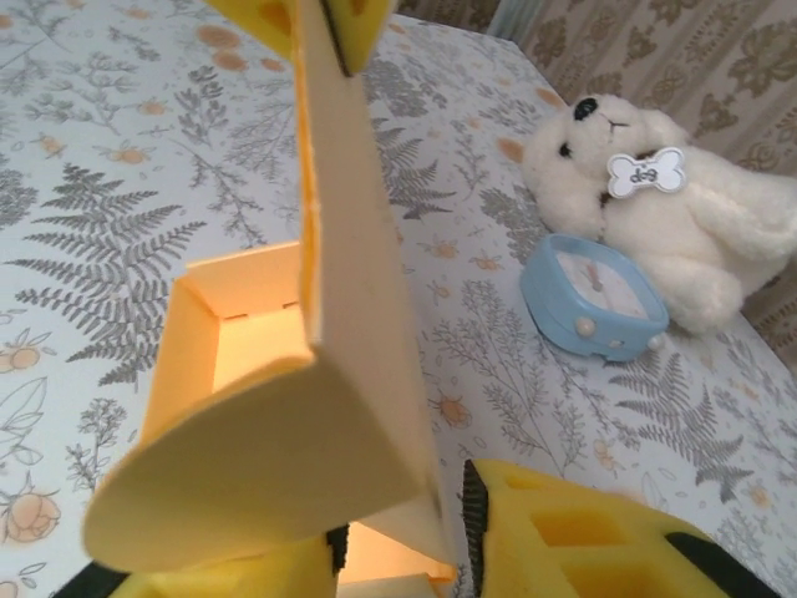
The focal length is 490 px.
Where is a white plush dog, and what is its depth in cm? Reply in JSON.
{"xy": [648, 187], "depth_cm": 36.8}
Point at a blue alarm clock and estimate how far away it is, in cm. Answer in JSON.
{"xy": [595, 298], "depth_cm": 33.7}
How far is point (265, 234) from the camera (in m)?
0.316
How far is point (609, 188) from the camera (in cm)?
37.7
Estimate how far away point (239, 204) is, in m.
0.325
